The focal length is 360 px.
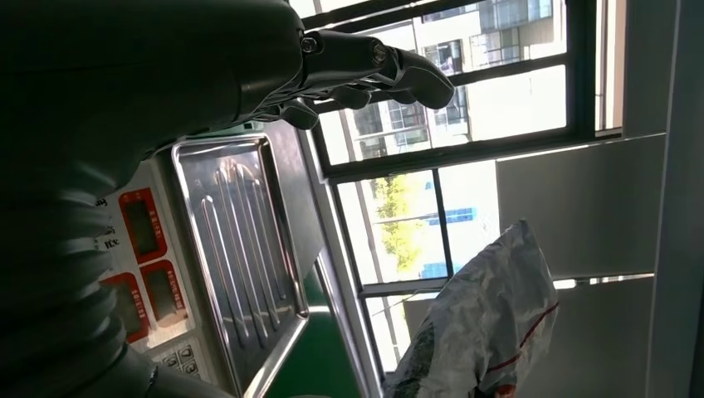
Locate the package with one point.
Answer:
(490, 331)

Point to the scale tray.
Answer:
[242,248]

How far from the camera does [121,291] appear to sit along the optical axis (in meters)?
0.352
